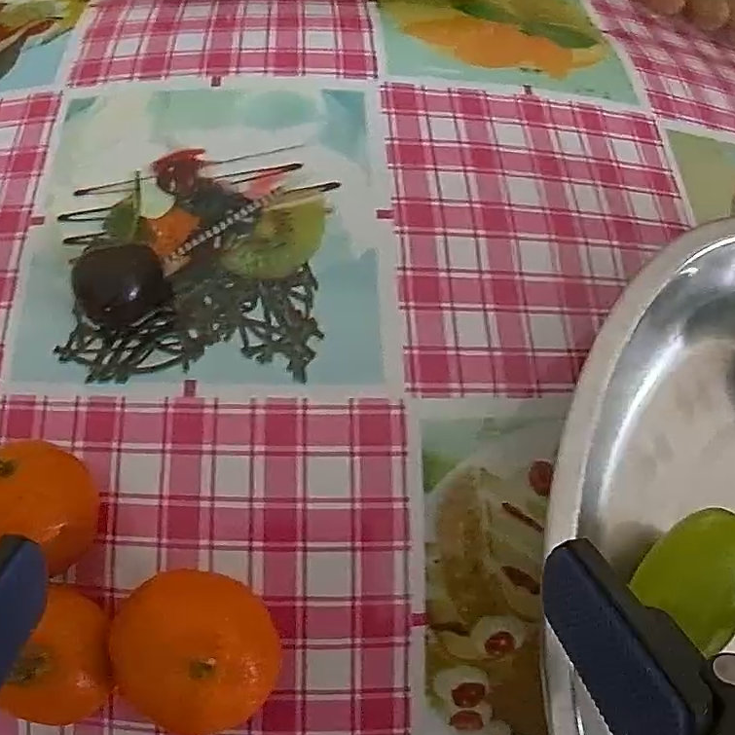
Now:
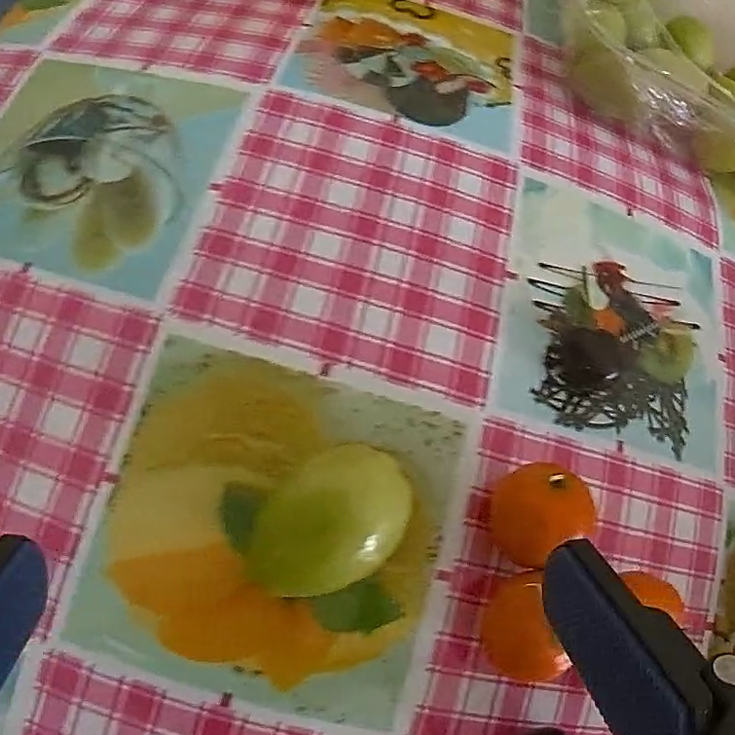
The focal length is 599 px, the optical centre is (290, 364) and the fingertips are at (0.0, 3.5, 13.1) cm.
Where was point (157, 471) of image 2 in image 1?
out of view
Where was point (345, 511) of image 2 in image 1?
out of view
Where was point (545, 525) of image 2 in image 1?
out of view
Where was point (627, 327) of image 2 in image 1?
[204, 224]
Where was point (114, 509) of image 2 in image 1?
out of view
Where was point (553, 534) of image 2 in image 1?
out of view
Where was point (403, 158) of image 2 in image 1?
out of view
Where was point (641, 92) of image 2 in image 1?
out of view
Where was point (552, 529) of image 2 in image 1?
out of view
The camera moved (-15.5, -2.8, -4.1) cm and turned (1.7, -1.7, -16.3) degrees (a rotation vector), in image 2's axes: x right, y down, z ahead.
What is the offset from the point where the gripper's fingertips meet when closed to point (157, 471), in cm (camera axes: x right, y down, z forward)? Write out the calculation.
Same point in image 1: out of view, so can't triangulate
Estimated depth ≈ 19.3 cm
Right of the camera ≈ -4.4 cm
Down from the camera ≈ 3.6 cm
From the fingertips = (right, down, depth) - fingertips = (-4.4, 3.6, 19.3) - (0.0, 3.5, 13.1) = (-4.4, 0.1, 6.2) cm
Between the fingers? no
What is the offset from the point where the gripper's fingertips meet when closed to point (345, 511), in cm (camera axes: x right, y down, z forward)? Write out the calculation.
Same point in image 1: out of view, so can't triangulate
Estimated depth ≈ 16.1 cm
Right of the camera = (x - centre x) * depth / focal length = (345 - 290) * 16.1 / 599 = 1.5 cm
Down from the camera = (y - centre y) * depth / focal length = (511 - 364) * 16.1 / 599 = 4.0 cm
From the fingertips = (right, down, depth) - fingertips = (1.5, 4.0, 16.1) - (0.0, 3.5, 13.1) = (1.5, 0.5, 3.0) cm
Between the fingers? no
